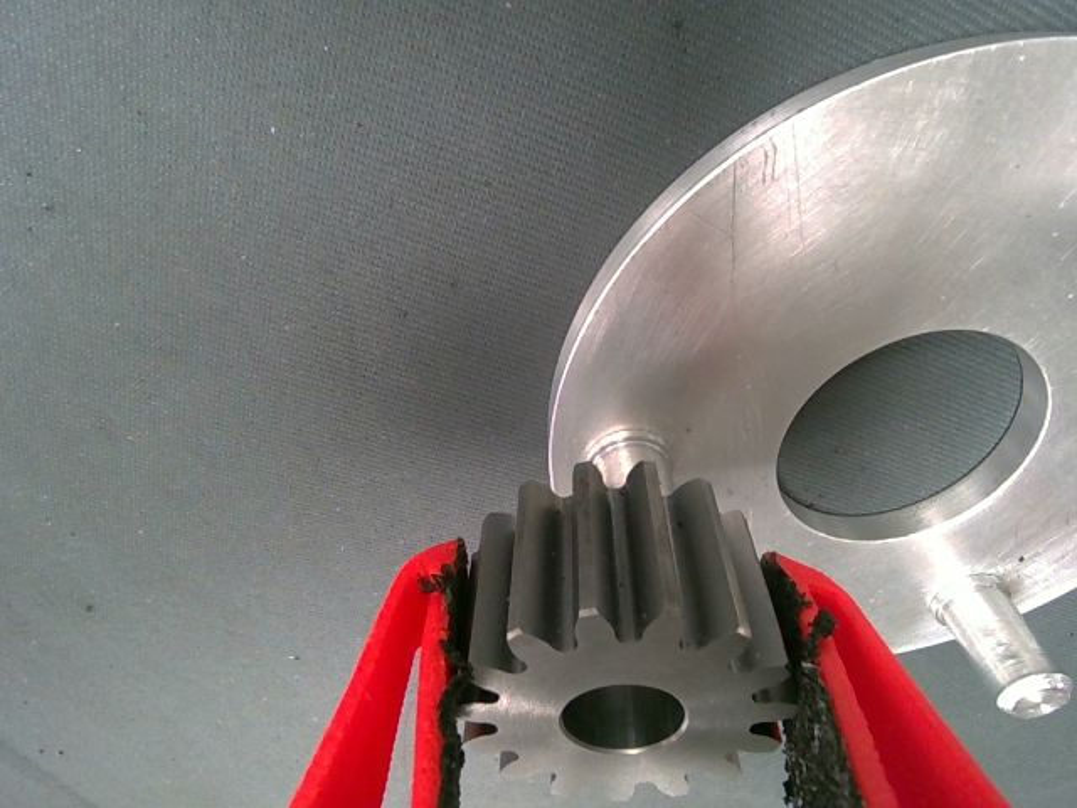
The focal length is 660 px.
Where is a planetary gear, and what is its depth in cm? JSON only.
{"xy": [618, 648], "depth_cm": 7.3}
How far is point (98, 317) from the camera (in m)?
0.104
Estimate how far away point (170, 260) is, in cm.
9.9
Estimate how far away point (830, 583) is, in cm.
8.1
